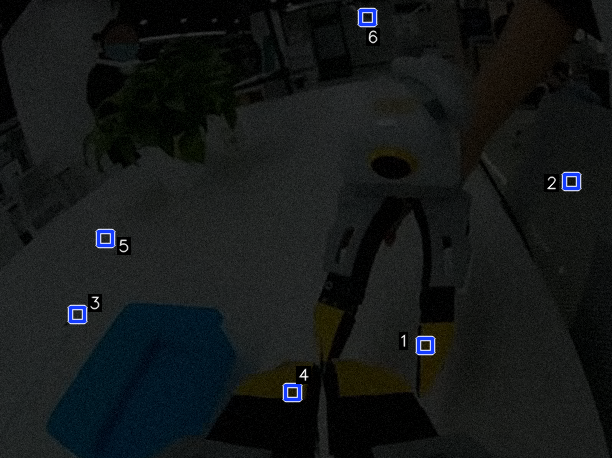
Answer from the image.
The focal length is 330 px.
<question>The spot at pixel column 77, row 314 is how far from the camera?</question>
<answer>38.0 centimetres</answer>
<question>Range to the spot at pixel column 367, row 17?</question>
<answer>464.5 centimetres</answer>
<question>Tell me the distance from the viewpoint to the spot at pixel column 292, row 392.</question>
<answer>8.8 centimetres</answer>
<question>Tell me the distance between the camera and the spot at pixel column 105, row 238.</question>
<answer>59.8 centimetres</answer>
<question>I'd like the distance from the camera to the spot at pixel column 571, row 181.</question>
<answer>25.8 centimetres</answer>
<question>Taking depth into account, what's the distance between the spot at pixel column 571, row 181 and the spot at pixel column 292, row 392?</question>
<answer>34.8 centimetres</answer>
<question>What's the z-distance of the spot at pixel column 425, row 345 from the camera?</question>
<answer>17.1 centimetres</answer>
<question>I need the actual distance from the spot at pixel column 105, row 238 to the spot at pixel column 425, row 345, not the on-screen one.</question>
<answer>65.9 centimetres</answer>
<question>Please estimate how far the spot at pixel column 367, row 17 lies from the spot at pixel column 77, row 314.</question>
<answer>585.4 centimetres</answer>
